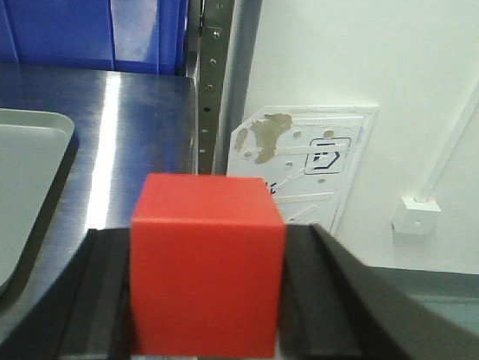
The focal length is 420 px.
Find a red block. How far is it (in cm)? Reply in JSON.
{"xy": [208, 232], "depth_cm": 8.7}
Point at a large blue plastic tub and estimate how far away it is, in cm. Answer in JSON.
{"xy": [105, 7], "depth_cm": 53.8}
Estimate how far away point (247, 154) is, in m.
0.92
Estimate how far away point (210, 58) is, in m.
0.72
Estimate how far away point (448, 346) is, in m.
0.07
